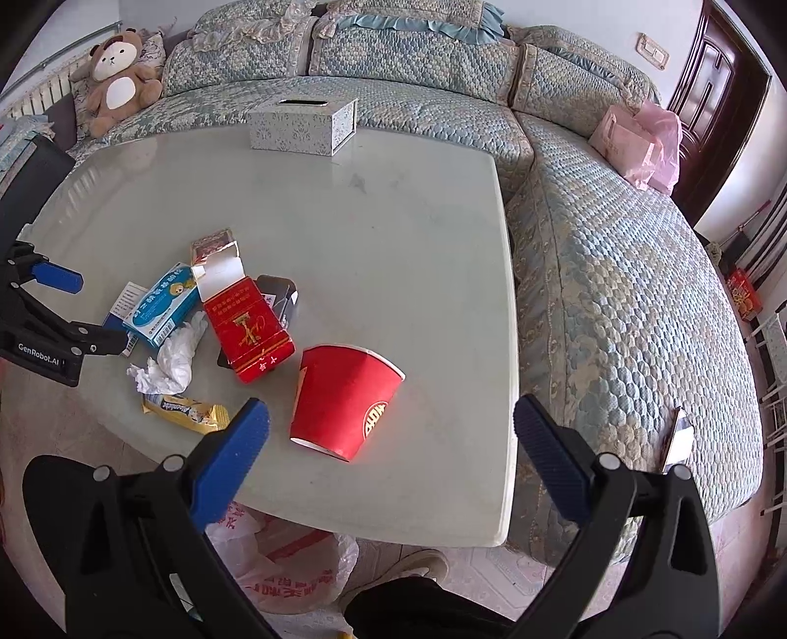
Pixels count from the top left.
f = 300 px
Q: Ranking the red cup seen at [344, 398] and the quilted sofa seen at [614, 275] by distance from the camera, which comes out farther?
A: The quilted sofa
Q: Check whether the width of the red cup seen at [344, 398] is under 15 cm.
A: Yes
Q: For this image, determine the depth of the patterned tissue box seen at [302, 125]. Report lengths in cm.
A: ~44.0 cm
